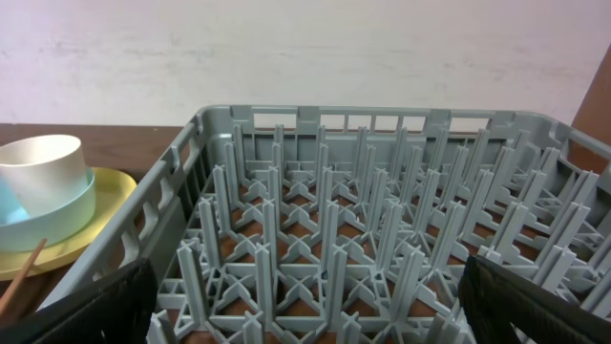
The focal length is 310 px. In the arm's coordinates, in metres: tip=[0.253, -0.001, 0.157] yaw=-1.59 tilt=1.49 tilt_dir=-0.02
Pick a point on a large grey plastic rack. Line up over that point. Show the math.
Large grey plastic rack: pixel (308, 238)
Going straight down, the gripper lands: below the picture
Offset right in the picture ≈ 0.004 m
Offset up in the picture ≈ 0.184 m
Picture right, in the arm's axes = (cos(yaw), sin(yaw)) = (cos(-1.59), sin(-1.59)) = (-0.019, -1.000)
Picture up, in the arm's axes = (-sin(yaw), cos(yaw)) = (1.000, -0.019)
Move = offset right × picture right + offset up × picture up = 0.004 × (-0.019, -1.000) + 0.184 × (1.000, -0.019) = (0.184, -0.007) m
Target = tip + move = (0.253, -0.001) + (0.184, -0.007) = (0.437, -0.008) m
Distance to move = √(0.184² + (-0.007)²) = 0.184 m
Lined up before moving (within 0.02 m)? 0.184 ≥ 0.02, so no
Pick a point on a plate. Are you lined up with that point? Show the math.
Plate: pixel (115, 184)
Going straight down, the gripper lands: below the picture
Offset right in the picture ≈ -0.257 m
Offset up in the picture ≈ 0.287 m
Picture right, in the arm's axes = (cos(yaw), sin(yaw)) = (cos(-1.59), sin(-1.59)) = (-0.019, -1.000)
Picture up, in the arm's axes = (-sin(yaw), cos(yaw)) = (1.000, -0.019)
Move = offset right × picture right + offset up × picture up = -0.257 × (-0.019, -1.000) + 0.287 × (1.000, -0.019) = (0.292, 0.252) m
Target = tip + move = (0.253, -0.001) + (0.292, 0.252) = (0.545, 0.251) m
Distance to move = √(0.292² + 0.252²) = 0.386 m
Lined up (within 0.02 m)? 0.386 ≥ 0.02, so no
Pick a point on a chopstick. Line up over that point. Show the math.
Chopstick: pixel (17, 277)
Going straight down, the gripper lands: below the picture
Offset right in the picture ≈ -0.240 m
Offset up in the picture ≈ 0.113 m
Picture right, in the arm's axes = (cos(yaw), sin(yaw)) = (cos(-1.59), sin(-1.59)) = (-0.019, -1.000)
Picture up, in the arm's axes = (-sin(yaw), cos(yaw)) = (1.000, -0.019)
Move = offset right × picture right + offset up × picture up = -0.240 × (-0.019, -1.000) + 0.113 × (1.000, -0.019) = (0.118, 0.238) m
Target = tip + move = (0.253, -0.001) + (0.118, 0.238) = (0.371, 0.237) m
Distance to move = √(0.118² + 0.238²) = 0.266 m
Lined up before moving (within 0.02 m)? 0.266 ≥ 0.02, so no
